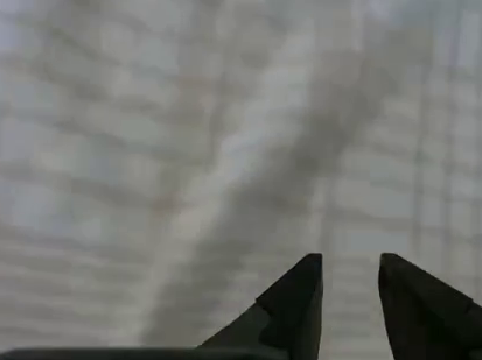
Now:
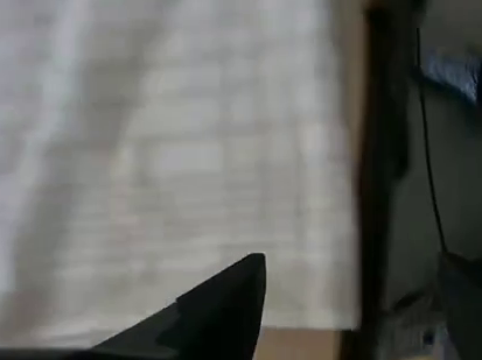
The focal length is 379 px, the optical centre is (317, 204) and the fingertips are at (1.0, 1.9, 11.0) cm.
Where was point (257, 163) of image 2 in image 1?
[441, 263]
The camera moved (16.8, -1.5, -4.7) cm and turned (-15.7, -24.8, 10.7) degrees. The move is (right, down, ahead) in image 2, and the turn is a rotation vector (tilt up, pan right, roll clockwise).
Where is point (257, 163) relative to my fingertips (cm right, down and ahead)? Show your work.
Same point in image 1: (441, 263)
Lens distortion: small
Corrected for the turn = (441, 263) rotated by (15.7, 24.8, -10.7) degrees = (672, 109)
Shift in x = 672 - 257 = 415 px
Pixels from centre = 672 - 317 = 355 px
Depth = (focal length × move right - pixels from centre × move ahead) / shift = (379 × 16.8 - 355 × (-4.7)) / 415 = (6367.2 - (-1668.5)) / 415 = 8035.7 / 415 = 19.4 cm
Right of the camera = (x - centre x) × depth / focal length = (257 - 317) × 19.4 / 379 = -3.1 cm
Down from the camera = (y - centre y) × depth / focal length = (163 - 204) × 19.4 / 379 = -2.1 cm
From the fingertips = (right, down, depth) - fingertips = (-3.1, -2.1, 19.4) - (1.0, 1.9, 11.0) = (-4.1, -4.0, 8.4) cm
If I closed now, would that point be between the fingertips? no
